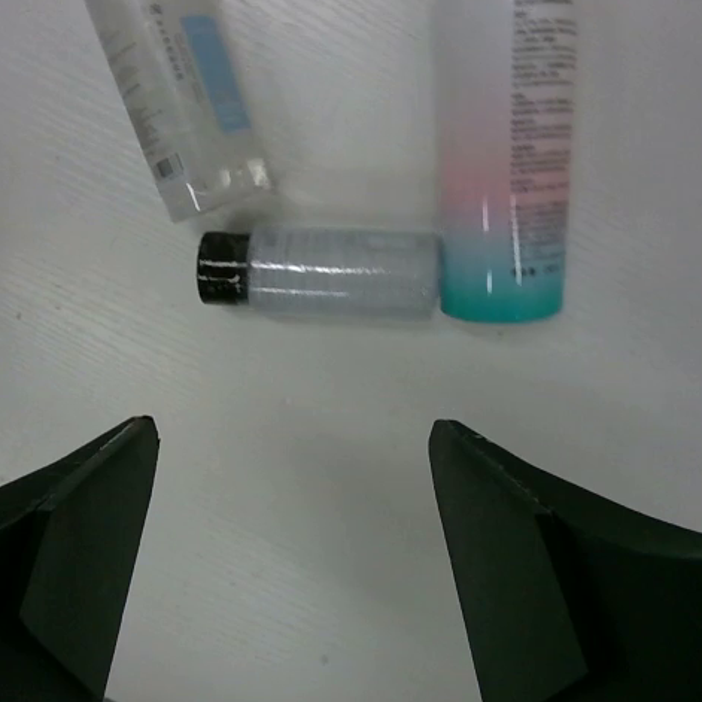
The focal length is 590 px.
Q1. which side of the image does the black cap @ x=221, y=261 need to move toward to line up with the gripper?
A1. Right.

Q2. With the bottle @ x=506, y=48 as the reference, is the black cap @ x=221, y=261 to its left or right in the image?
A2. Left.

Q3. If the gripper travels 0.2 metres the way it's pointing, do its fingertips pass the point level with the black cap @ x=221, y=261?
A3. Yes.

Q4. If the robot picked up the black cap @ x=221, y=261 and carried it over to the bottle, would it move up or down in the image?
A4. Up.

